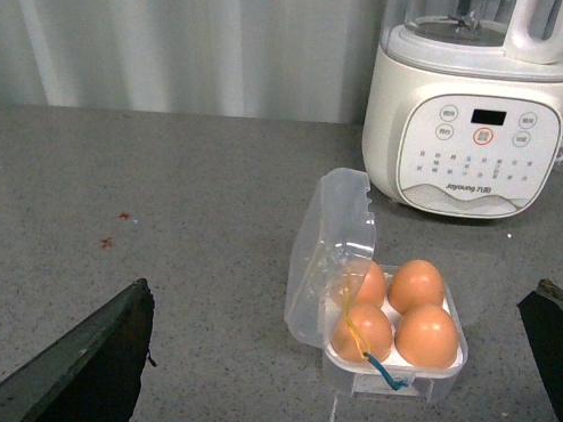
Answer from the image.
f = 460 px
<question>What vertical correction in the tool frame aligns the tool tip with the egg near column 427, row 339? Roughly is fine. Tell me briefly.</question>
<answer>Move 16 cm down.</answer>
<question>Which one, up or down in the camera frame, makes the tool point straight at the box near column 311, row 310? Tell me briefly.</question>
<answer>Go down.</answer>
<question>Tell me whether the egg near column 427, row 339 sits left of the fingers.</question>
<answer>no</answer>
